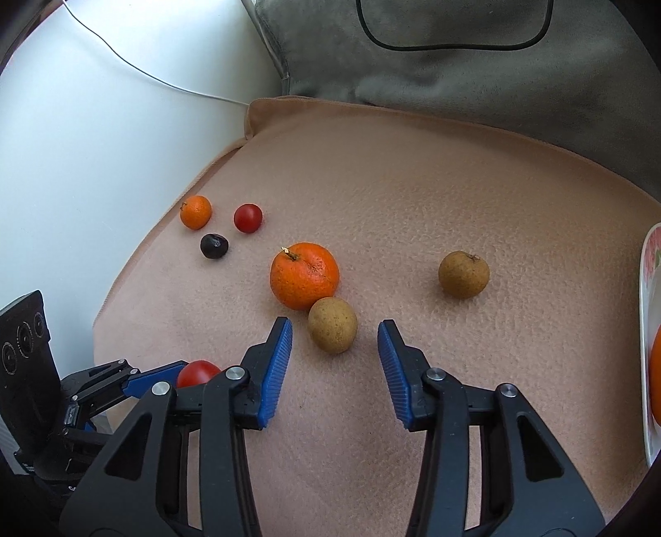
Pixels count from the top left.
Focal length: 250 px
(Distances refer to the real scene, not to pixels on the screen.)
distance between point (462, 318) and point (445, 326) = 0.010 m
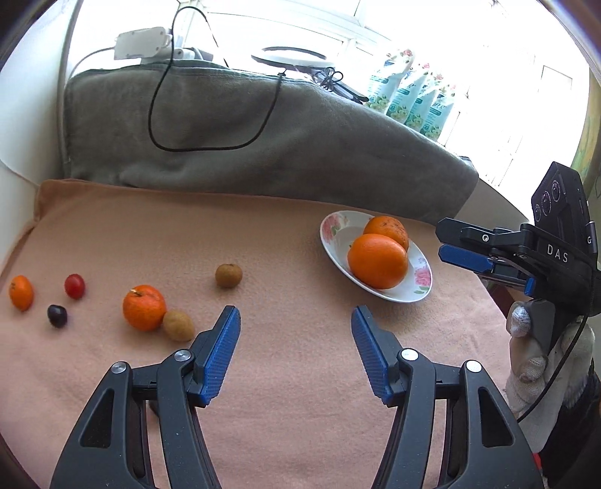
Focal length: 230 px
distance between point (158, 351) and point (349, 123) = 0.353 m
